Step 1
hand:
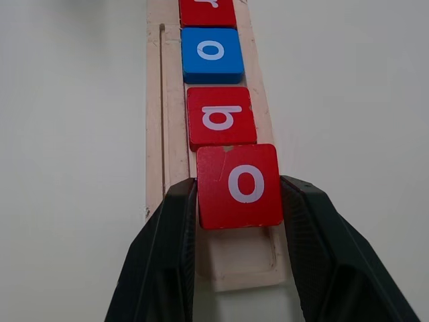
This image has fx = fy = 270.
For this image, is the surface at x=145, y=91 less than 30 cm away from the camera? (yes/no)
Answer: yes
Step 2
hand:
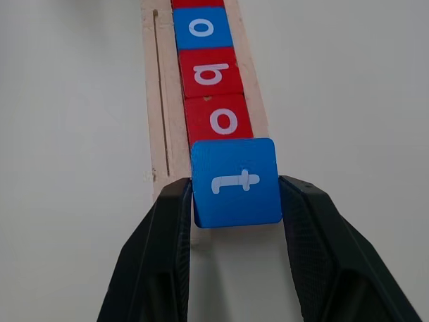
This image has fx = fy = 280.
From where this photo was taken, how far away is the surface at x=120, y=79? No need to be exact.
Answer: 16 cm
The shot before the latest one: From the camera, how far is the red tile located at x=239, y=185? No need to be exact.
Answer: 10 cm
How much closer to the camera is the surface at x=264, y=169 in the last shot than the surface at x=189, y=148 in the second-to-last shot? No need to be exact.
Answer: 2 cm
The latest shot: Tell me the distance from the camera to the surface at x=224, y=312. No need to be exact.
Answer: 12 cm
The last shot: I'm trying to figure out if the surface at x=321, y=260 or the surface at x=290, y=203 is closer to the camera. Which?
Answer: the surface at x=321, y=260
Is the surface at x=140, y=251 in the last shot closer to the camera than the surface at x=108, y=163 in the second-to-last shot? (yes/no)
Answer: yes
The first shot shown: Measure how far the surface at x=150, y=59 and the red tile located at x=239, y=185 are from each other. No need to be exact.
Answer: 9 cm
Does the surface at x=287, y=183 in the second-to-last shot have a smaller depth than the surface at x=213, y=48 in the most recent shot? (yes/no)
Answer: yes
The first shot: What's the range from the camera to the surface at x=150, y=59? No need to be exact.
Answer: 15 cm
